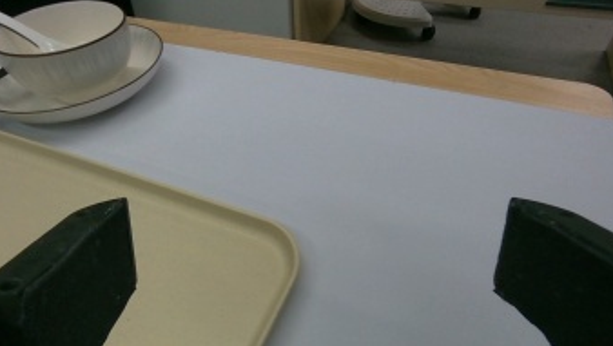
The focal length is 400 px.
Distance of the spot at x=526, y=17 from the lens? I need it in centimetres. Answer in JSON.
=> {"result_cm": 186.4}
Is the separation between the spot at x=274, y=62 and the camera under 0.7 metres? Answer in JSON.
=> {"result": true}
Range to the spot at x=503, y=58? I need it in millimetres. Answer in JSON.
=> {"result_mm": 1600}
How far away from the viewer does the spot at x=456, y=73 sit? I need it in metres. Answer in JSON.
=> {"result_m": 0.435}
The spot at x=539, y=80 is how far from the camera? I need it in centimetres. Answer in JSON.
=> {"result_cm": 42.1}
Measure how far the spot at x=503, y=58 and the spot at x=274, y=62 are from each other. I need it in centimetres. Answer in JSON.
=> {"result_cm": 145.8}
